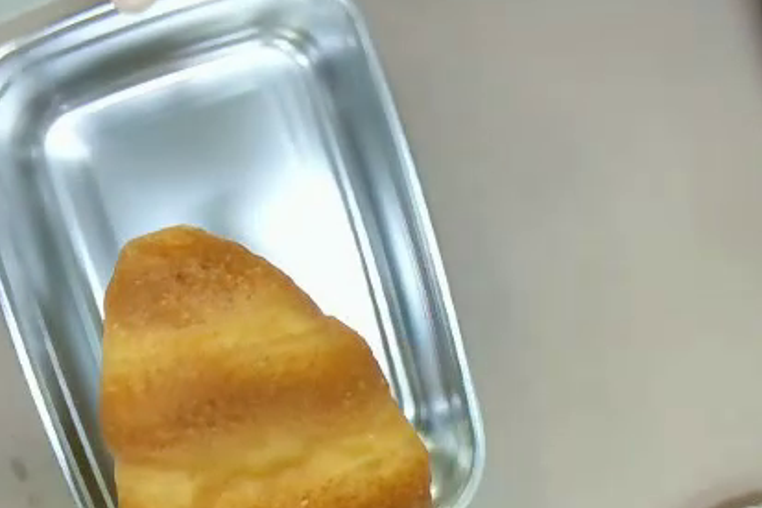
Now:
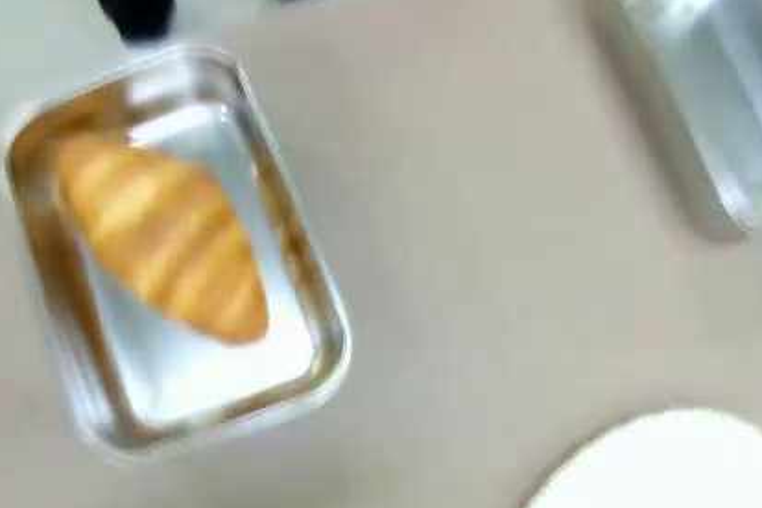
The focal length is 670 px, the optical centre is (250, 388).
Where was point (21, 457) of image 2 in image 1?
out of view
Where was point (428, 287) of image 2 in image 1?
[551, 343]
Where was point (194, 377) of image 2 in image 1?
hidden
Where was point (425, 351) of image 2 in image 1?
[534, 424]
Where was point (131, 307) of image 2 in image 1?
hidden
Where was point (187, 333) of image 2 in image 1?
hidden
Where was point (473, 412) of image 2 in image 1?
[575, 497]
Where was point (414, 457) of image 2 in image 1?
out of view
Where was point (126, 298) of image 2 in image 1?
hidden
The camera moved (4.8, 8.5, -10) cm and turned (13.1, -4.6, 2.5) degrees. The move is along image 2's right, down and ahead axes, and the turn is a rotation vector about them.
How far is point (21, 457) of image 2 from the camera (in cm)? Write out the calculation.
In image 1: out of view, so can't triangulate
Estimated depth ~ 35.6 cm
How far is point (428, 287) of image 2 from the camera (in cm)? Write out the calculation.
In image 1: (551, 343)
Lens distortion: too large to triangulate
Estimated depth ~ 34.0 cm
